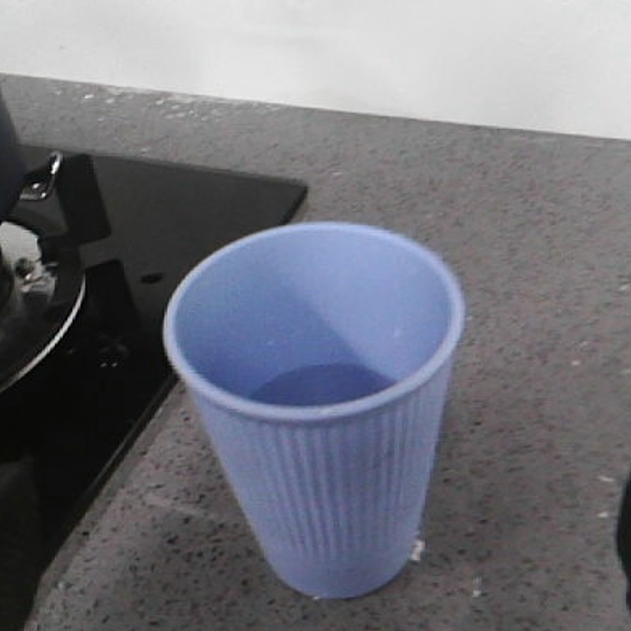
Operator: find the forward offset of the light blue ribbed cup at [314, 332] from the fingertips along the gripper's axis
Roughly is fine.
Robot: 14 cm ahead.
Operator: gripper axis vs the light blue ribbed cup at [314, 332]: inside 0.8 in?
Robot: No
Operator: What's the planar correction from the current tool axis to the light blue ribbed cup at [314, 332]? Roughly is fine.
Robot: It's 1 cm to the left and 3 cm down in the gripper's frame.
